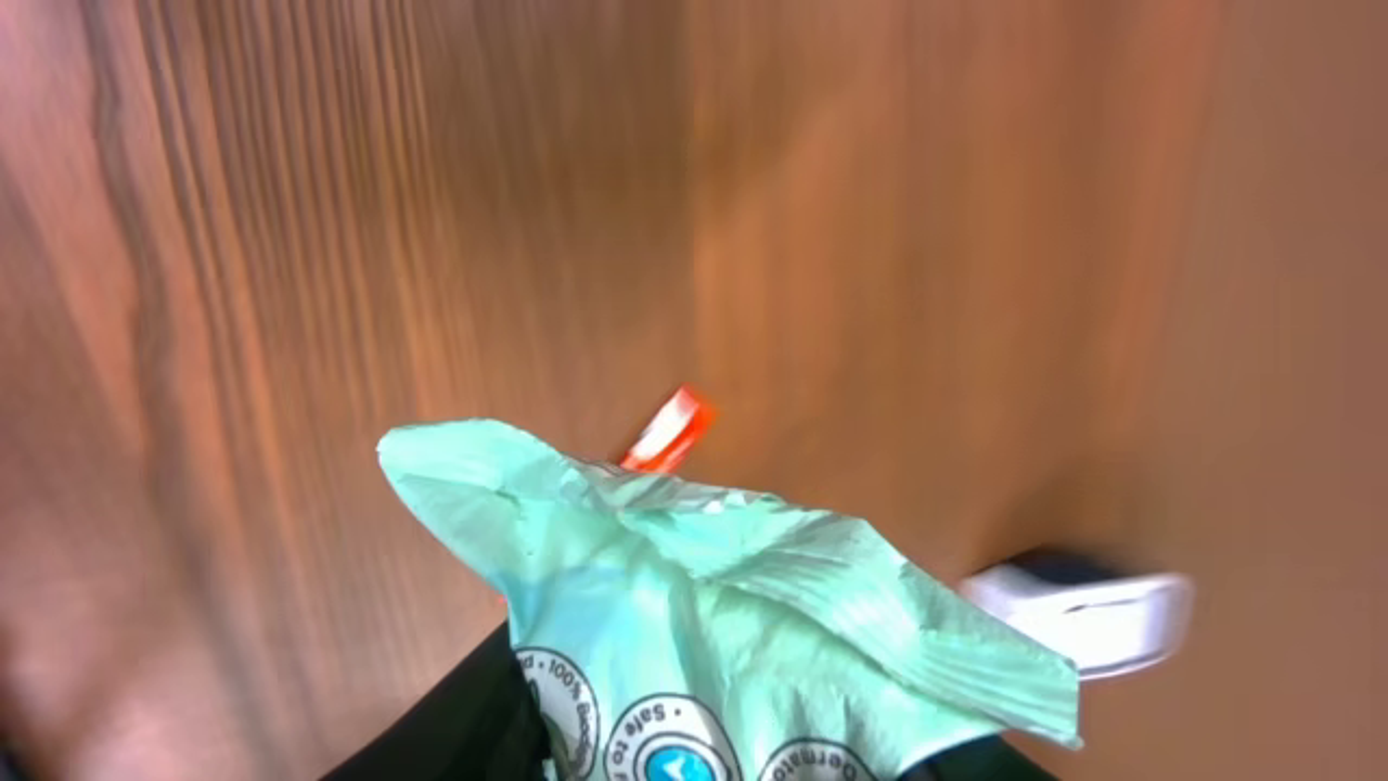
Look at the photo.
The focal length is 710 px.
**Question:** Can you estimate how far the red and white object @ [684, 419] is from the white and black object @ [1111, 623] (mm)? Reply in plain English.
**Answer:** Close to 379 mm.

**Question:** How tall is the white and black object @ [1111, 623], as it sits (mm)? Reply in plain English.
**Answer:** It's 92 mm tall.

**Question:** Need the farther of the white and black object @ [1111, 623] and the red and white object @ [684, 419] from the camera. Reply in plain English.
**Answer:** The white and black object is further.

